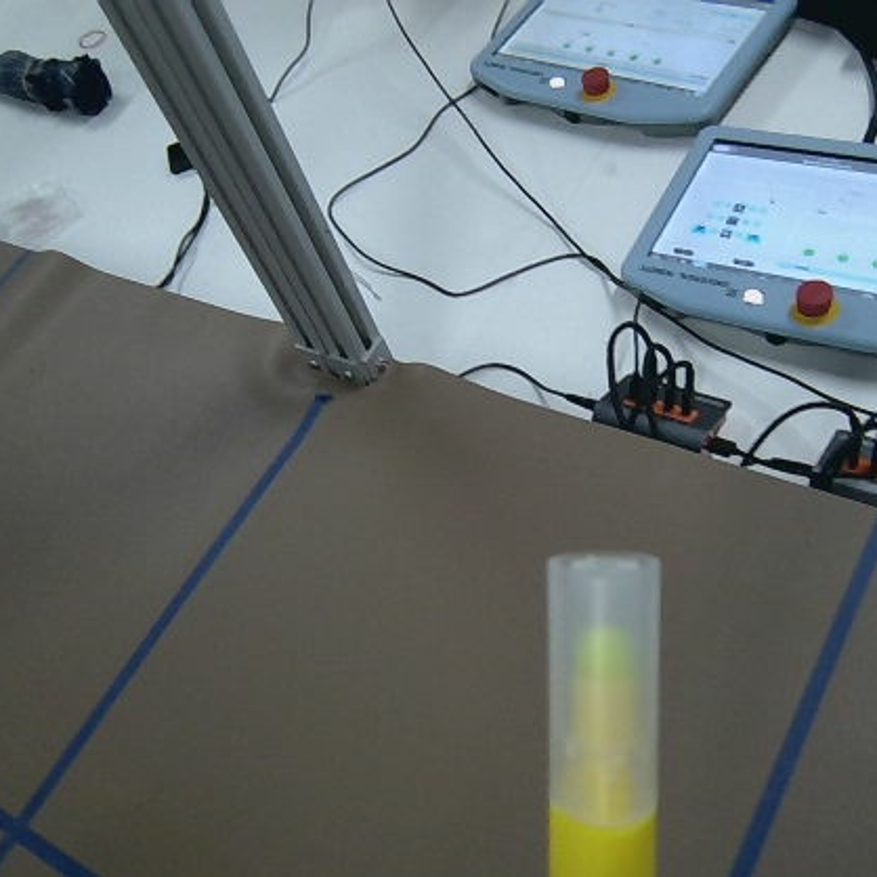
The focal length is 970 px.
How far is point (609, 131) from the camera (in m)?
1.046
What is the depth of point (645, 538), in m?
0.621
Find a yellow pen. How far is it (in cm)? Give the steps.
Pixel: (603, 592)
Opposite edges: (550, 780), (655, 780)
Apparent span = 655 - 550 = 105 px
Actual span ≈ 1.5 cm
Distance = focal length · actual span / apparent span = 970 · 1.5 / 105 = 13.9 cm
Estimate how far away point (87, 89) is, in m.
1.246
